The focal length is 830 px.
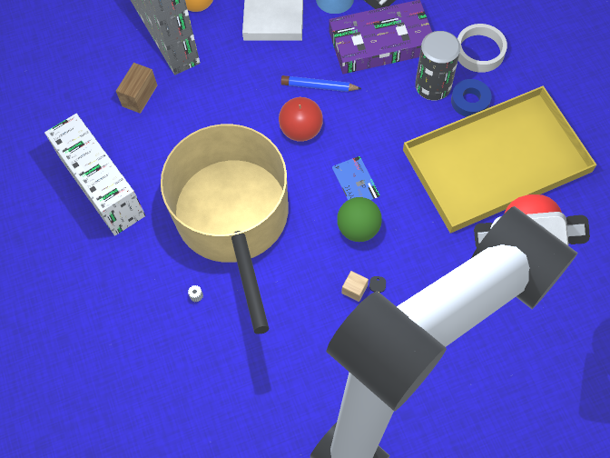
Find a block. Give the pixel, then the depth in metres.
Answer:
[136,87], 1.468 metres

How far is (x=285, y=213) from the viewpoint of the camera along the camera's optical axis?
137.5 cm

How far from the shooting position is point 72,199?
4.728 feet

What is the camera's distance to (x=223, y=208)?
4.664 ft

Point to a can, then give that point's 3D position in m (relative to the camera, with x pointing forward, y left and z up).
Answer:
(437,64), at (1.402, -0.222, 0.276)

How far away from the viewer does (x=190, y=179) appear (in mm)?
1446

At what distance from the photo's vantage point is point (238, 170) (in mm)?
1451

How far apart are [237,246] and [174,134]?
0.323m

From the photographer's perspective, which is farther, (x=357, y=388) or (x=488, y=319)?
(x=488, y=319)

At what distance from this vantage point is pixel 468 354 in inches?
51.55

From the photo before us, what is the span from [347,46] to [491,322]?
0.558 m

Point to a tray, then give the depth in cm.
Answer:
(497, 158), 144.8 cm

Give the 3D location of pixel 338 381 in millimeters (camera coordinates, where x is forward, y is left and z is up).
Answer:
(1298, -52, -237)

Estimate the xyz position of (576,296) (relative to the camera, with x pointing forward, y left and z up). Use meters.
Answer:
(1.344, -0.439, -0.109)

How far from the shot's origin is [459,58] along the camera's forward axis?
1528 millimetres

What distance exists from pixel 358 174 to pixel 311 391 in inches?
15.18

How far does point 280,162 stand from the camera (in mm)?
1345

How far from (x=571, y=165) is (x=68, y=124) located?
85.8 centimetres

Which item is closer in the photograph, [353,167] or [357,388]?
[357,388]

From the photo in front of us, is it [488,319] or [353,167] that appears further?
[353,167]
